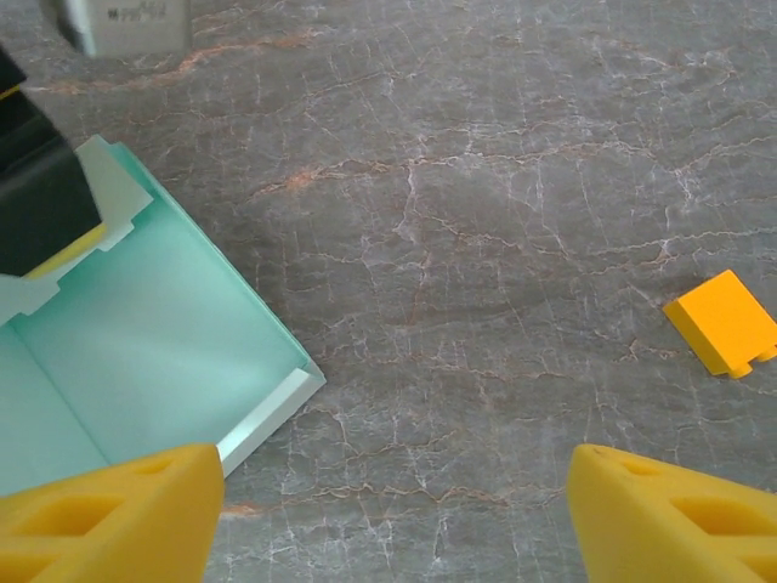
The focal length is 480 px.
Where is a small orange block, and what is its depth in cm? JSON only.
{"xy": [730, 330], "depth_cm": 21.4}
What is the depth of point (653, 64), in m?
0.28
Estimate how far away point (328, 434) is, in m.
0.22
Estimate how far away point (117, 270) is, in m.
0.25
